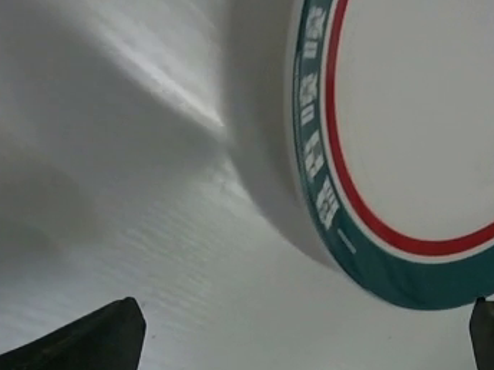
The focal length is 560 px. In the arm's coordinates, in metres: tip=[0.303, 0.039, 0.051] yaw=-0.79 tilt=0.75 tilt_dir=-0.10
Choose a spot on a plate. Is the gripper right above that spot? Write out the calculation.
Plate: pixel (474, 46)
Spot straight below the gripper: (221, 249)
Offset right in the picture ≈ 0.105 m
Offset up in the picture ≈ 0.058 m
Picture right, in the arm's axes = (cos(yaw), sin(yaw)) = (cos(-0.79), sin(-0.79)) = (0.704, -0.710)
Picture up, in the arm's axes = (-sin(yaw), cos(yaw)) = (0.710, 0.704)
Move = offset right × picture right + offset up × picture up = 0.105 × (0.704, -0.710) + 0.058 × (0.710, 0.704) = (0.115, -0.034) m
Goal = tip + move = (0.303, 0.039) + (0.115, -0.034) = (0.418, 0.005) m
Length of the move = √(0.115² + (-0.034)²) = 0.120 m
Lined up (within 0.02 m)? 0.120 ≥ 0.02, so no
